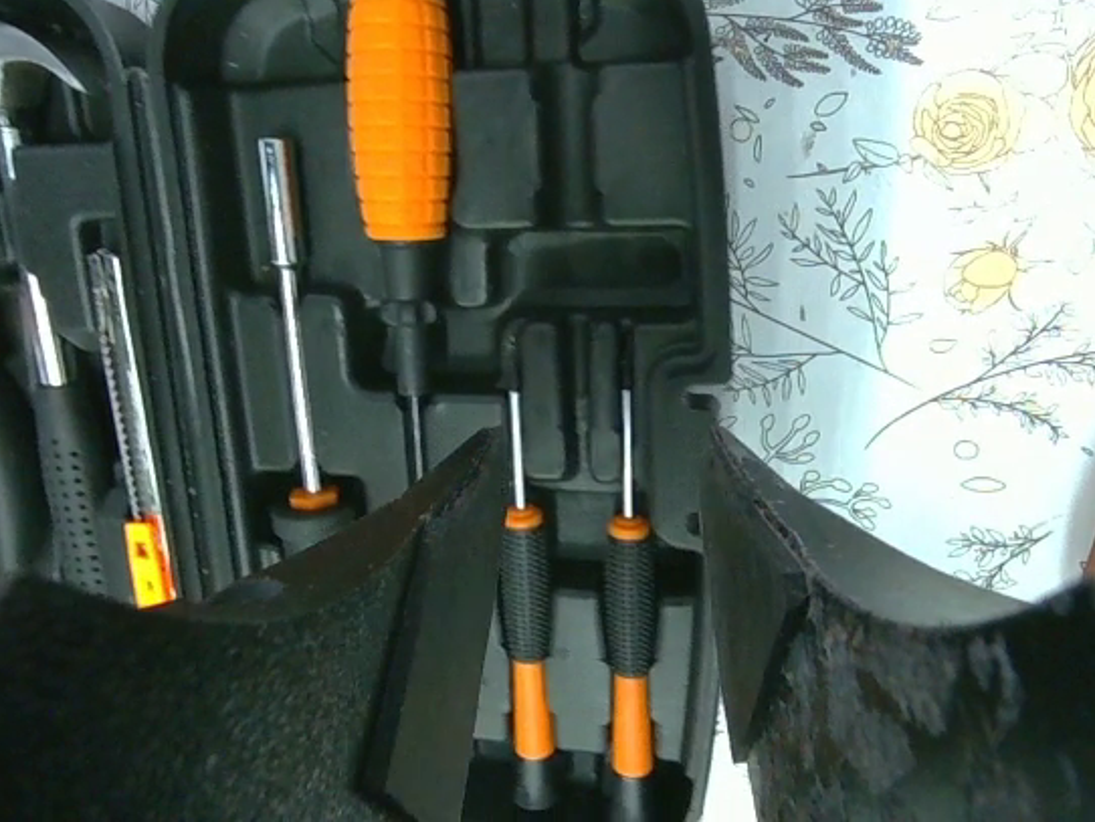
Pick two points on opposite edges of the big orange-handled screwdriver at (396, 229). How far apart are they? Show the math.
True span ≈ 1.9 cm
Opposite edges: (364, 229), (445, 229)
Span in pixels = 445 − 364 = 81 px
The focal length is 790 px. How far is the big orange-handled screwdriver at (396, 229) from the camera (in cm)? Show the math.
Distance from the camera = focal length × true span ÷ span in pixels = 790 × 1.9 ÷ 81 = 18.5 cm
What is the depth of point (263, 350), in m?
0.22
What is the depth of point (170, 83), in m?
0.19
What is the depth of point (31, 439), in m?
0.25
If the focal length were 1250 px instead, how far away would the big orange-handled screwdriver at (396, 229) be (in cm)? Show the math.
Distance from the camera = focal length × true span ÷ span in pixels = 1250 × 1.9 ÷ 81 = 29.3 cm
